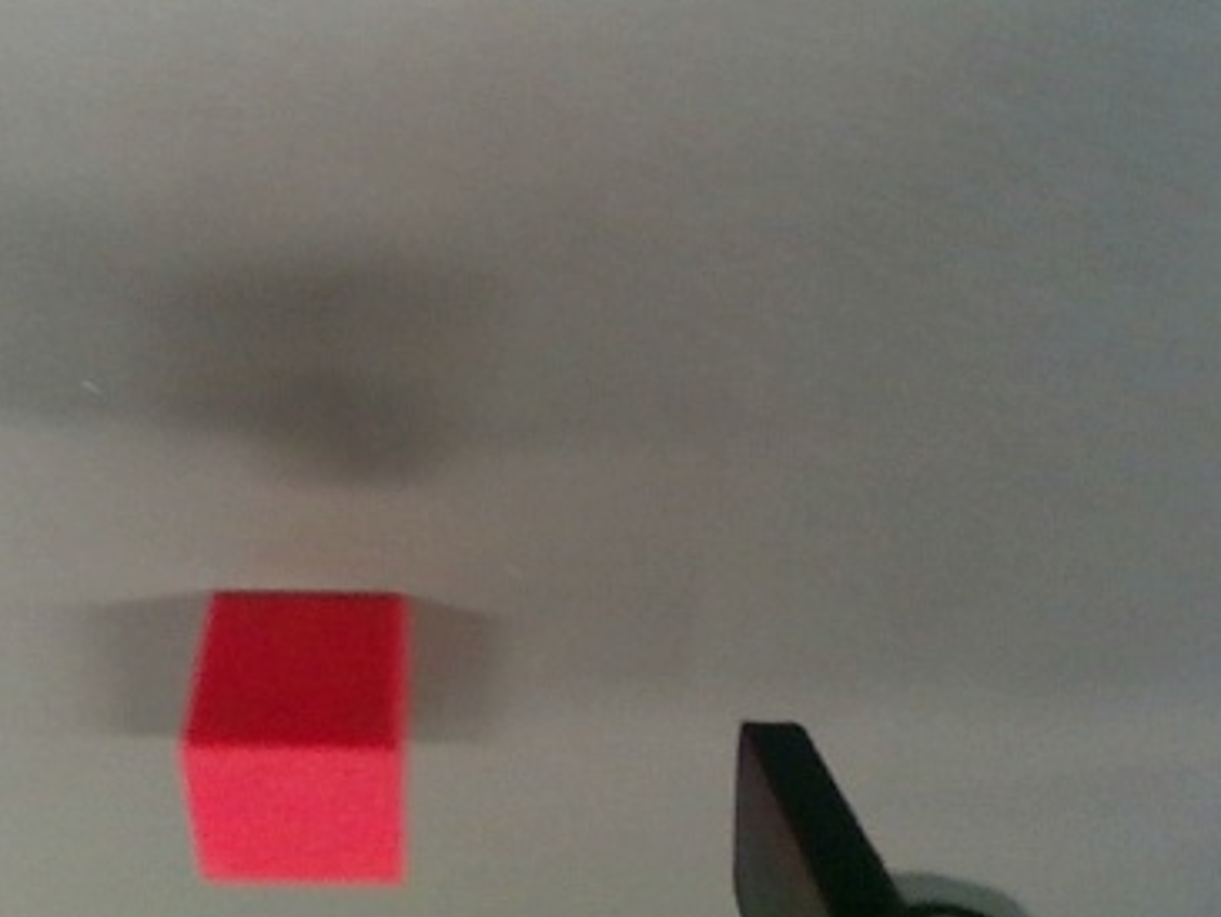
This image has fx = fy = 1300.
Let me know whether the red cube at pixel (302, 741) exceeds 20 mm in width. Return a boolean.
true
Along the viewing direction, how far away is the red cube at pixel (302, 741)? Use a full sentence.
Seen from the camera, the red cube at pixel (302, 741) lies at a depth of 199 mm.
